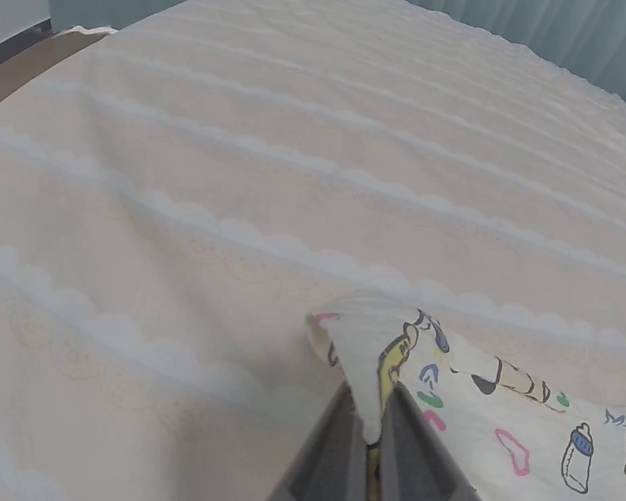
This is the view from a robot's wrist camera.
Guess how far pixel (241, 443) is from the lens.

The depth is 12.0 cm.

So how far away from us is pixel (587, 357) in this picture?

15.4 cm from the camera.

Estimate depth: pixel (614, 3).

The depth is 65.8 cm.

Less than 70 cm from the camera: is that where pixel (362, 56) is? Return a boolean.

true

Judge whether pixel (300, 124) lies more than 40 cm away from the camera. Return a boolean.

false

